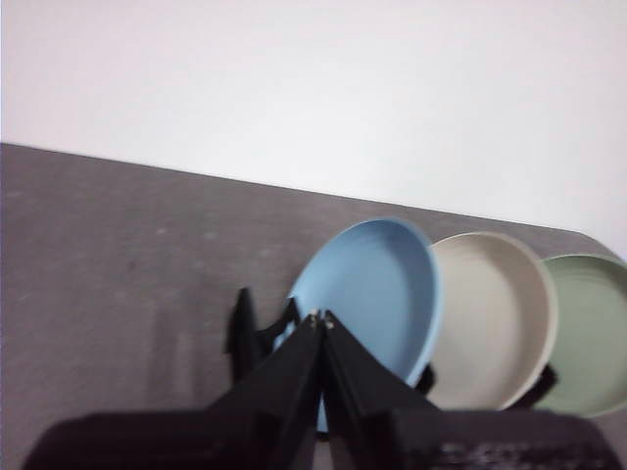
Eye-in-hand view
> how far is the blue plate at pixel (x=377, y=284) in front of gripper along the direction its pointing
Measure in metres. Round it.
0.28
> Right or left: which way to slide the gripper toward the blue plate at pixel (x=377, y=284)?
right
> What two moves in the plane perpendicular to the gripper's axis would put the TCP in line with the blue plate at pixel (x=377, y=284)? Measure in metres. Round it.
0.06 right; 0.13 down
